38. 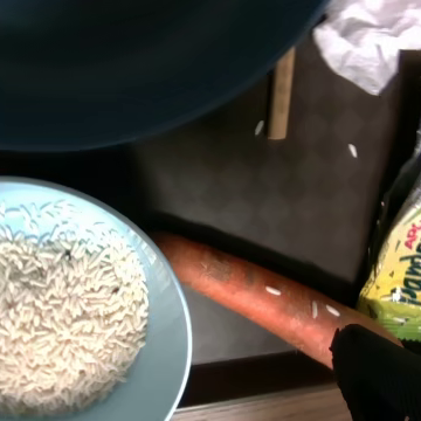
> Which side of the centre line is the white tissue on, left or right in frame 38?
right
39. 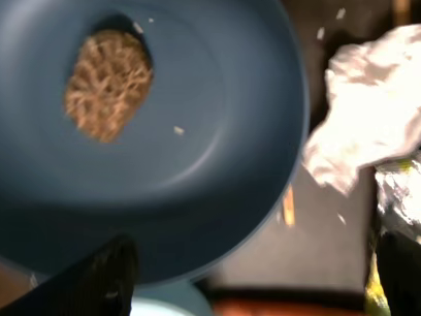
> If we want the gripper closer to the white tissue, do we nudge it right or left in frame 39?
right
